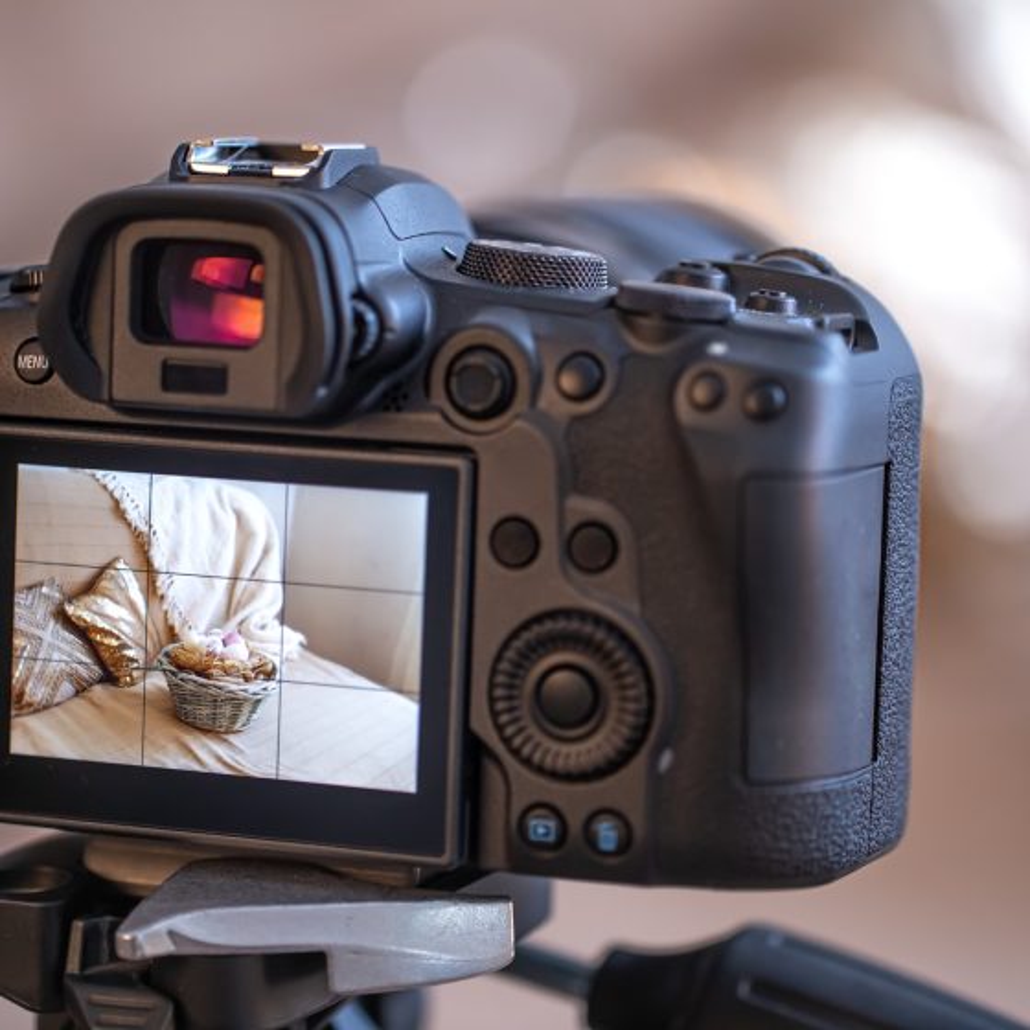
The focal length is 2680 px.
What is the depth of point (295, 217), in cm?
36.8
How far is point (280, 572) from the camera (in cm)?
38.7
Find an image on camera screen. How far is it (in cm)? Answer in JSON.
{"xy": [217, 626], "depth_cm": 39.1}
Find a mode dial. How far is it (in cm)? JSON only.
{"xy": [534, 265], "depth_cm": 39.1}
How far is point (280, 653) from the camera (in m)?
0.390
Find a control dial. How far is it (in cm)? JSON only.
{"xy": [571, 696], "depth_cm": 37.8}
